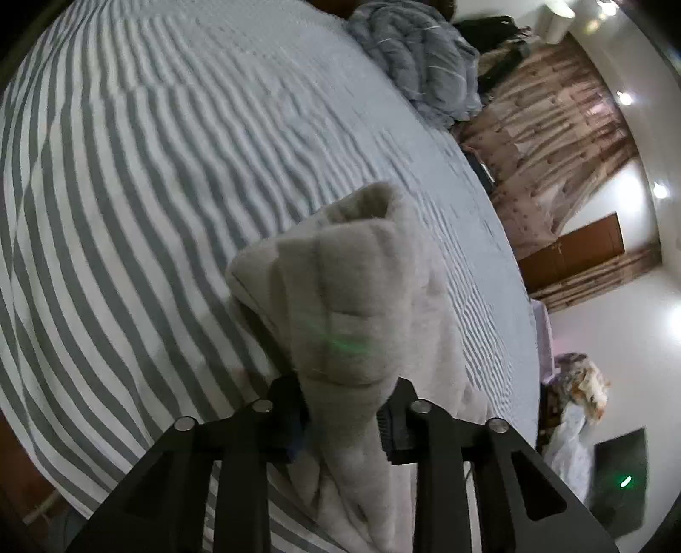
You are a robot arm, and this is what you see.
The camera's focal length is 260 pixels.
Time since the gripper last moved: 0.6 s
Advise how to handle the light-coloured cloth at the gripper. Pinch a thick fold of the cloth firmly between both fingers and lift slowly so it doesn't slip or drag the bedding.
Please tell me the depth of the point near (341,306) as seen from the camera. ~69 mm
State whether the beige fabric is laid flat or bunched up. Bunched up
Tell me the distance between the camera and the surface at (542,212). ~2266 mm
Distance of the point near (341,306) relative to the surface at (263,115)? ~182 mm
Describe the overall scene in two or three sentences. A black two-fingered gripper is over a bed with a grey and white striped cover, with a bunched piece of light beige fabric at its fingers. A grey bundle of bedding lies farther back on the bed. Patterned curtains and small bright lights are visible in the room beyond.
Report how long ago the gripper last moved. 0.6 s
